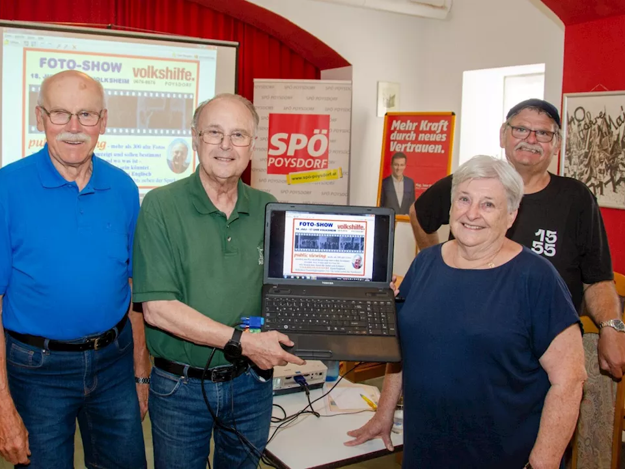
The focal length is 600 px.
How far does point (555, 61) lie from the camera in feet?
16.9

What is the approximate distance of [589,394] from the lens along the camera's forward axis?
2.27 metres

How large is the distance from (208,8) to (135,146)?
5.81 ft

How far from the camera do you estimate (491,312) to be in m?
1.50

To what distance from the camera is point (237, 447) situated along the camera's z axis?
1.65m

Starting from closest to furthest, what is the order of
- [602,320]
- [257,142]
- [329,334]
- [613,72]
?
[329,334]
[602,320]
[613,72]
[257,142]

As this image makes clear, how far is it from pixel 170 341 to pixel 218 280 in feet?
0.67

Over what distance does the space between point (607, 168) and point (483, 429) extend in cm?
348

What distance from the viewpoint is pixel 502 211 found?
1564mm

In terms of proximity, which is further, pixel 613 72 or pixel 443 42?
pixel 443 42

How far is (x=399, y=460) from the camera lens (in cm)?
313

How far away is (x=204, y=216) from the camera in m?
1.59

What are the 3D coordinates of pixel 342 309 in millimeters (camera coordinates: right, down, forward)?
(82, 209, 1681)

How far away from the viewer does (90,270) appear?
170 centimetres

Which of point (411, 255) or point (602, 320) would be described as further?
point (411, 255)

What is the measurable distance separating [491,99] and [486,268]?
505cm

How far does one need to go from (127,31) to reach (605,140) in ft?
11.8

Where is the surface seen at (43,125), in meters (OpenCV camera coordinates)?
(-0.77, -0.31, 1.71)

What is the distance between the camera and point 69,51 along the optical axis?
4327 millimetres

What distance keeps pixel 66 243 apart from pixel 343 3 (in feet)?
15.6

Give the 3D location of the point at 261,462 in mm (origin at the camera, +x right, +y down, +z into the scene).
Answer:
(-257, 1143, 3029)

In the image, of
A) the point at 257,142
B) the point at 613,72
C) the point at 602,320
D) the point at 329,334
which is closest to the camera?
the point at 329,334

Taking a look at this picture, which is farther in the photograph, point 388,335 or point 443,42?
point 443,42
